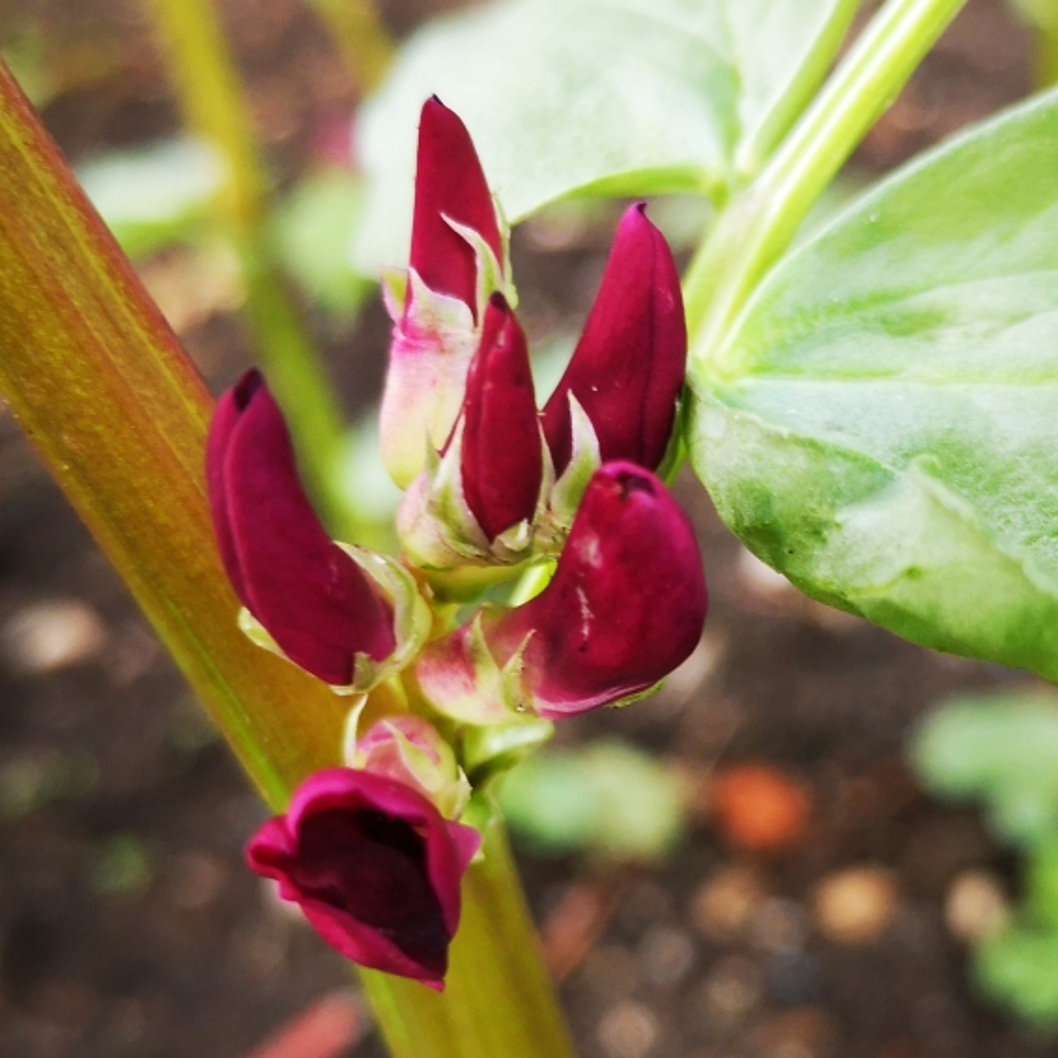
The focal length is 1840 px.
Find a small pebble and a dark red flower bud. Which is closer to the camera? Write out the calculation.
Small pebble: pixel (855, 905), depth ≈ 26.0 cm
Dark red flower bud: pixel (285, 543), depth ≈ 10.6 cm
Comparison: 10.6 < 26.0
Closer to the camera: dark red flower bud
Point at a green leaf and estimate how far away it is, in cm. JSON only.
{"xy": [595, 802], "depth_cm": 26.7}
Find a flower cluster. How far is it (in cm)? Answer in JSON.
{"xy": [460, 548], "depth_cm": 11.0}
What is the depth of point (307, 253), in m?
0.29
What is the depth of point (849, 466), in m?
0.11
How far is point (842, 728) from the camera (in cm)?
28.2
